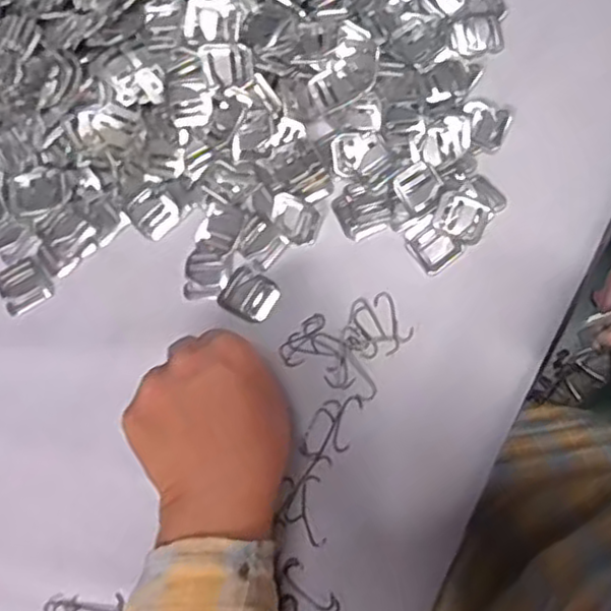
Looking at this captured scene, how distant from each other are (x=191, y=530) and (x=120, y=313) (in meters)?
0.190

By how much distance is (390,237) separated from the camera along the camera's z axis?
457 mm

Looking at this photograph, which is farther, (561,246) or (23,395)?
(23,395)

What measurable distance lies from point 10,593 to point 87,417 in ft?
0.341

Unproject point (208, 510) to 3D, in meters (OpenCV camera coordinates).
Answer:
(-0.040, 0.094, 0.357)

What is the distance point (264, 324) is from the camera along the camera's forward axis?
47.2cm

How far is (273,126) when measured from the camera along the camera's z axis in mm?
474

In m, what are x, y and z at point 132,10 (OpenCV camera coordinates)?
(-0.114, -0.202, 0.483)

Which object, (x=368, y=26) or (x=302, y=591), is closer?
(x=302, y=591)

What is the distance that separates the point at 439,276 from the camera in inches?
17.56

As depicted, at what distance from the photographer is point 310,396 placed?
457 mm

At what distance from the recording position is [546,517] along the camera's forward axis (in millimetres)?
443

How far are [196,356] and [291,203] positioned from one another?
13.6cm

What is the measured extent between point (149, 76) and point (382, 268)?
0.679ft

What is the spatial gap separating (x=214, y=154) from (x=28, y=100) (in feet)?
0.422

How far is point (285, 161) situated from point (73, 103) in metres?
0.147

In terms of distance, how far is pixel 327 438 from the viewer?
449 millimetres

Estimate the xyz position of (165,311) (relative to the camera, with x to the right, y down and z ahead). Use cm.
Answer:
(-8.7, 0.1, 49.1)

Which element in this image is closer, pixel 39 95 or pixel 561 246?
pixel 561 246

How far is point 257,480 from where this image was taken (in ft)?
1.200

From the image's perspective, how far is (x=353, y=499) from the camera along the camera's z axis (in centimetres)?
43.6
